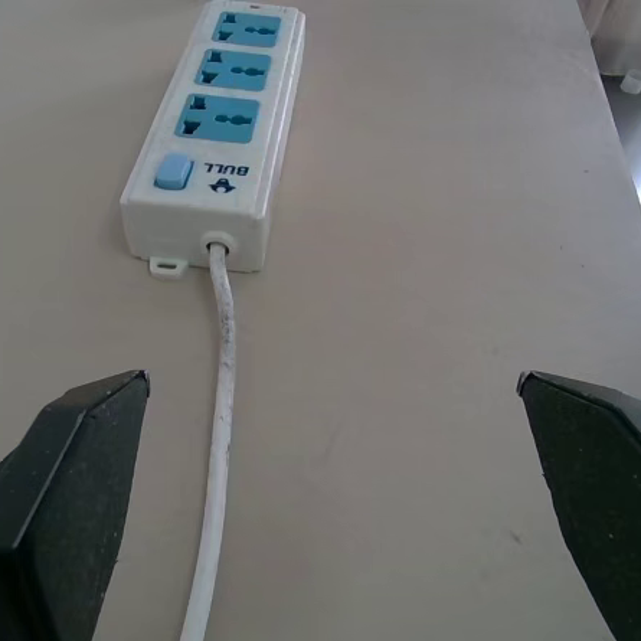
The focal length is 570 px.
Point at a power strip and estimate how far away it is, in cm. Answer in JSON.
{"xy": [203, 176], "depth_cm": 21.3}
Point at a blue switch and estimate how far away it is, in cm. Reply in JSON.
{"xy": [172, 176], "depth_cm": 20.7}
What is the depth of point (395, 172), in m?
0.27
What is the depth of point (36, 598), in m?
0.06
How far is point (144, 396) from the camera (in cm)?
10.1
